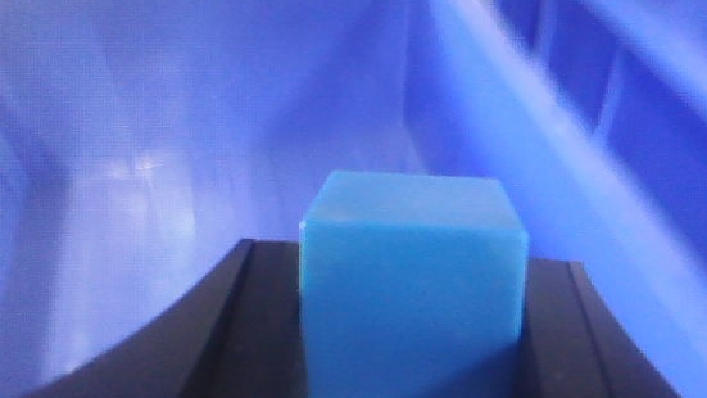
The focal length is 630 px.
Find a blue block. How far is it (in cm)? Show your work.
Location: (415, 259)
Endpoints: (303, 297), (521, 304)
Size in pixels = sqrt((521 - 303)^2 + (304 - 297)^2) = 218 px
True size: about 3.2 cm
Distance from the camera = focal length * true size / size in pixels = 630 * 3.2 / 218 = 9.2 cm
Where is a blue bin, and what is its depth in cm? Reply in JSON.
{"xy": [193, 76], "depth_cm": 46.4}
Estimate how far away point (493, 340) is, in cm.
9.4
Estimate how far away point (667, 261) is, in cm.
23.3
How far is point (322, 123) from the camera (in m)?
0.521
